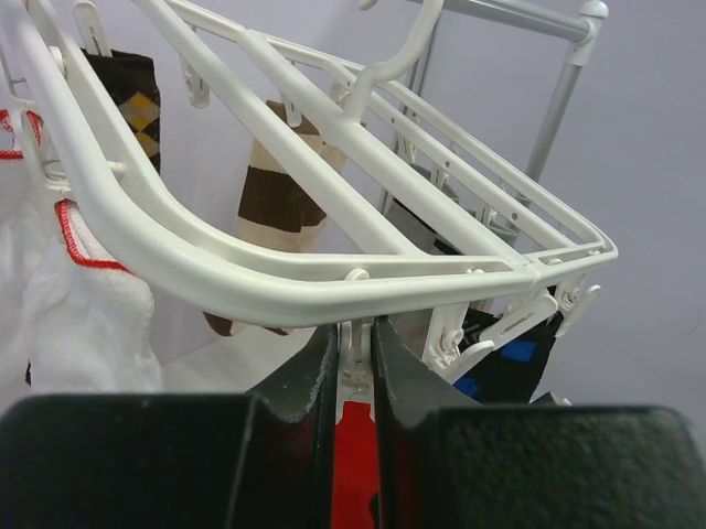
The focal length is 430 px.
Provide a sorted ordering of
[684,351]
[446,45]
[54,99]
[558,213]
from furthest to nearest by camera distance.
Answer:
[446,45]
[684,351]
[558,213]
[54,99]

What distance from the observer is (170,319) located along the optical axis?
2.271 ft

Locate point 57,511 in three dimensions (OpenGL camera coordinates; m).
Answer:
(-0.021, -0.017, -0.030)

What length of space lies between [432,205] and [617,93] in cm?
60.2

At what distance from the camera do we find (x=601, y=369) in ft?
2.61

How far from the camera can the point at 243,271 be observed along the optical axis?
11.3 cm

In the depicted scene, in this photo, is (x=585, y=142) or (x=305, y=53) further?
(x=585, y=142)

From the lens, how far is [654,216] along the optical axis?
26.47 inches

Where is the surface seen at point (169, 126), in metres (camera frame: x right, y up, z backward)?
(-0.244, 0.180, -0.551)

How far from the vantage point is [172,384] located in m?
0.69

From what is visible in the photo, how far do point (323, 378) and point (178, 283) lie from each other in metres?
0.05

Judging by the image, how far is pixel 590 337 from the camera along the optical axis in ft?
2.59

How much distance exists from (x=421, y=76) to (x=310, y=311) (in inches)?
32.59

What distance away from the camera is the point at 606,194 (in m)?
0.71

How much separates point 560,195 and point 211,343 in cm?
67.7

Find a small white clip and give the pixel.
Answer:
(355,355)

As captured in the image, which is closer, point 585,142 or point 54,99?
point 54,99

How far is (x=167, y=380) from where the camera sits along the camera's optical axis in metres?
0.69
